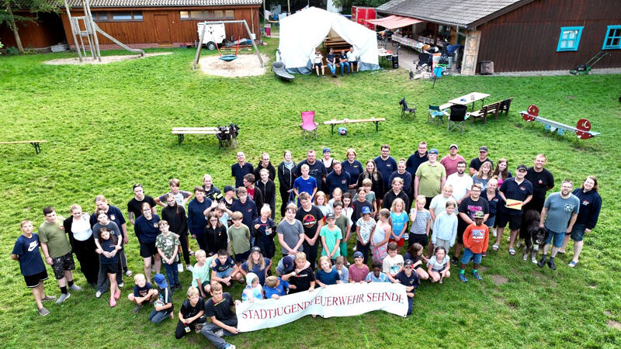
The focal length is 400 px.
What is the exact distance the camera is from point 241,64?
74.1ft

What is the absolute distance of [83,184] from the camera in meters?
11.2

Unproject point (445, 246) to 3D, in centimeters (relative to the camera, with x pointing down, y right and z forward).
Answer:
(136, 256, 759)

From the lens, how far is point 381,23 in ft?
91.0

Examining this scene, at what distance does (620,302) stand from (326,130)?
32.8ft

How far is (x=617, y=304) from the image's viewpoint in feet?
22.5

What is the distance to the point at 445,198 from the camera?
25.4 ft

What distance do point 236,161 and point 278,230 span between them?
549 cm

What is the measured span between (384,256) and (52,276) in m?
6.53

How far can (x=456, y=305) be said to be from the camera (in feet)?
22.8

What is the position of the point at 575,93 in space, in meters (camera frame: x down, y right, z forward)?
(-3.60, 11.77, 17.81)

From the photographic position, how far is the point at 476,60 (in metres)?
20.8

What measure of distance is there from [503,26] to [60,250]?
2134 cm

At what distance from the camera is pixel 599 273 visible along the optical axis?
761cm

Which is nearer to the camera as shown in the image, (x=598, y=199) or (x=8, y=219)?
(x=598, y=199)

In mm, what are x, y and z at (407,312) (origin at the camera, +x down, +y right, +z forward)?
(2347, 1659, 6836)

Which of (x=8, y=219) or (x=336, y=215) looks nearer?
(x=336, y=215)

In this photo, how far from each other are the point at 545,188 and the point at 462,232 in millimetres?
2000

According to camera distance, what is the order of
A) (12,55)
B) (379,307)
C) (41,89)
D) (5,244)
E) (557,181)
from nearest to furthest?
1. (379,307)
2. (5,244)
3. (557,181)
4. (41,89)
5. (12,55)

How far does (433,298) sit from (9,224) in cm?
966

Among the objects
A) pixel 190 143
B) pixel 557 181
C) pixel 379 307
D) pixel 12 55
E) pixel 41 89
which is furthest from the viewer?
pixel 12 55

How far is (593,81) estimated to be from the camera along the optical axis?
755 inches

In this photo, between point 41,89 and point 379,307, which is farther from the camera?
point 41,89
